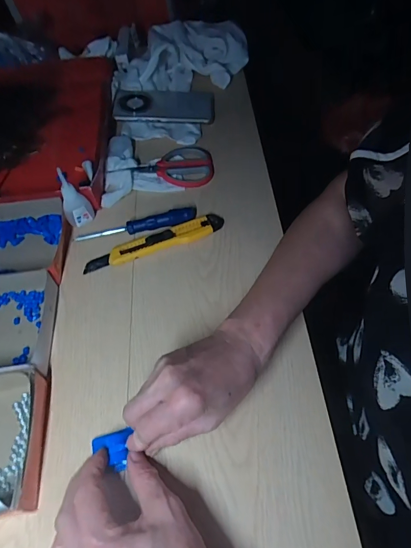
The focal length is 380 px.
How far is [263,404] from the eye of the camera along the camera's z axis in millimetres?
376

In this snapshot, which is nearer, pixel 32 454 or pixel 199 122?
pixel 32 454

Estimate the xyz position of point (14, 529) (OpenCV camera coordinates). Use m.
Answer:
(-0.161, 0.216, 0.328)

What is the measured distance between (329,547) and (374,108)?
0.827 meters

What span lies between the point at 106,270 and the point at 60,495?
23.5 cm

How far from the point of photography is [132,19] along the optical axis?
77.8 centimetres

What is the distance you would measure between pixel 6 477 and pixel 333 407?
343mm

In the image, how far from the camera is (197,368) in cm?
30.7

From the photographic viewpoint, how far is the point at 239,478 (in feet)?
1.104

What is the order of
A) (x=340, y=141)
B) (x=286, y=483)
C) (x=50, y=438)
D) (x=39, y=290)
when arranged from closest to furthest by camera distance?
(x=286, y=483), (x=50, y=438), (x=39, y=290), (x=340, y=141)

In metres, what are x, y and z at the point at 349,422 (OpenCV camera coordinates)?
(0.162, 0.168, 0.425)

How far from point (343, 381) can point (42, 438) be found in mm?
336

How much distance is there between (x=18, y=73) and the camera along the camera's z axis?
673 mm

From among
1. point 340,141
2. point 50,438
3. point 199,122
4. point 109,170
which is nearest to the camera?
point 50,438

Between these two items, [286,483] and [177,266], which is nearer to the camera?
[286,483]

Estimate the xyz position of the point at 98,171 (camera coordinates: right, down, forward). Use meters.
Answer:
(-0.147, -0.142, 0.518)

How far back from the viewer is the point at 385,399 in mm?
288

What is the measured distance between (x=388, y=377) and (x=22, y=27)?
3.110ft

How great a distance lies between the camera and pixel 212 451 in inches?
13.77

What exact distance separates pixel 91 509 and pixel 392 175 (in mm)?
374

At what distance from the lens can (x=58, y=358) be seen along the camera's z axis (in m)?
0.417

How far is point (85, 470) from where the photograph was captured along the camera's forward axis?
0.320 meters

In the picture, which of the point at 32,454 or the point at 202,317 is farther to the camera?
the point at 202,317
